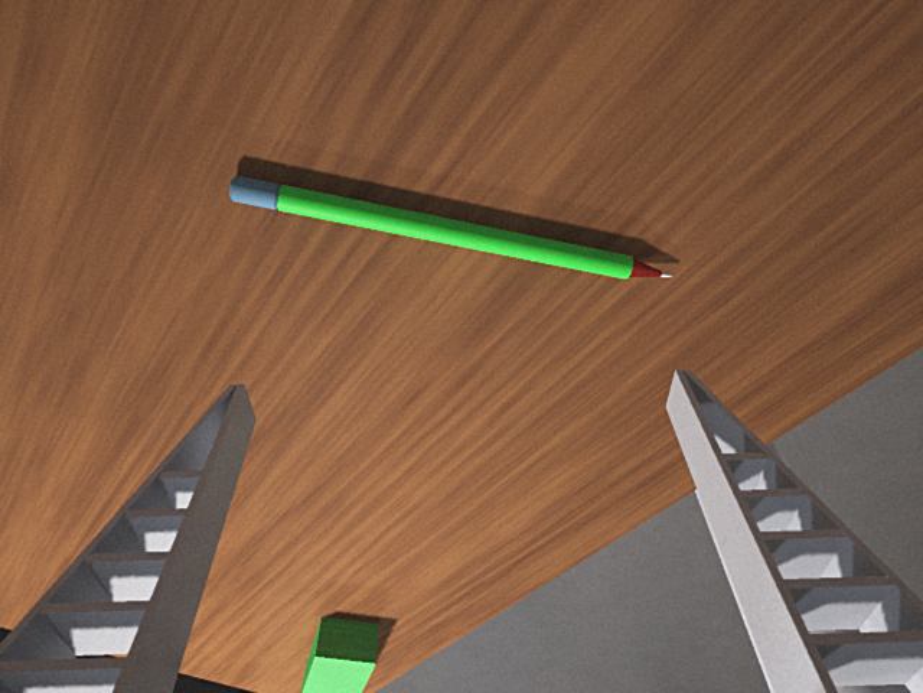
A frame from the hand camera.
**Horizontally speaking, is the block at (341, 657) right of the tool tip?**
No

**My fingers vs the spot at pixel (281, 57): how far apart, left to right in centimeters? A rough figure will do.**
left 4

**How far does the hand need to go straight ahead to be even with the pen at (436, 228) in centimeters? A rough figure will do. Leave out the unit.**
6

